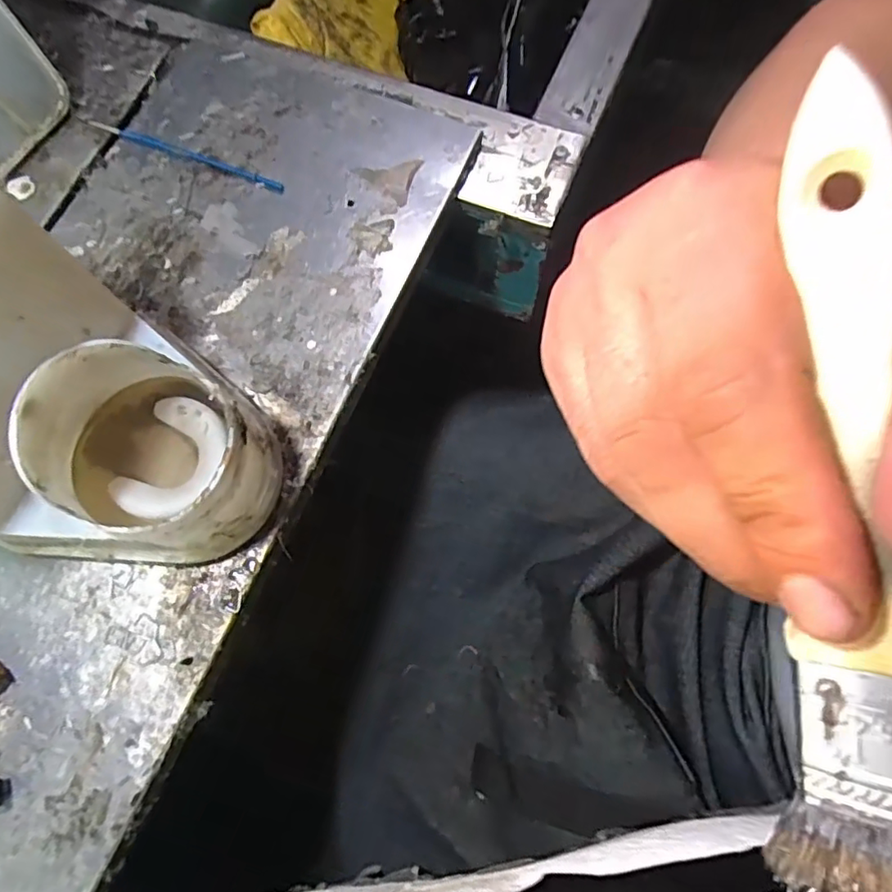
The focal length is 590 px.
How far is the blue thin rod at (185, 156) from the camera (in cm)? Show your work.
Edge pixels: (84, 120), (283, 189)
Real span ~ 14.5 cm
Span in the image = sqrt((283 - 84)**2 + (189 - 120)**2) = 211 px
Depth = focal length * real span / span in the image = 590 * 14.5 / 211 = 40.5 cm
